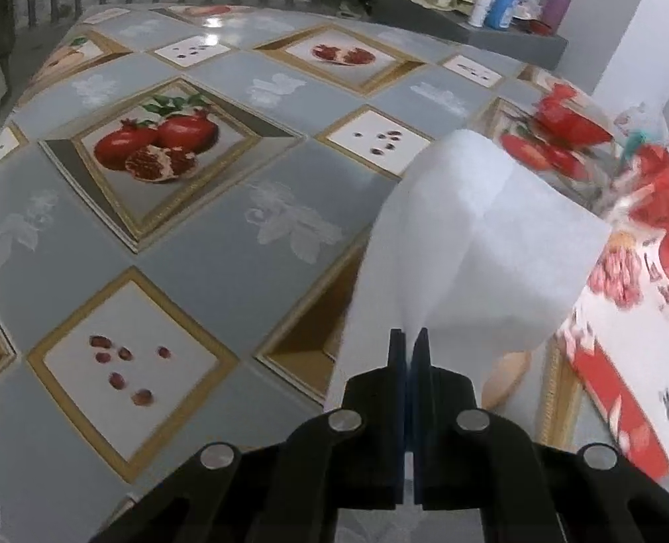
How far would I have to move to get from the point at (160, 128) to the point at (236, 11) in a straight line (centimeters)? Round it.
26
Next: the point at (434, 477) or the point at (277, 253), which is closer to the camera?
point at (434, 477)
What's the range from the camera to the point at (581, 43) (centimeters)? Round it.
103
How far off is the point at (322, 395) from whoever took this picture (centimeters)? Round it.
15
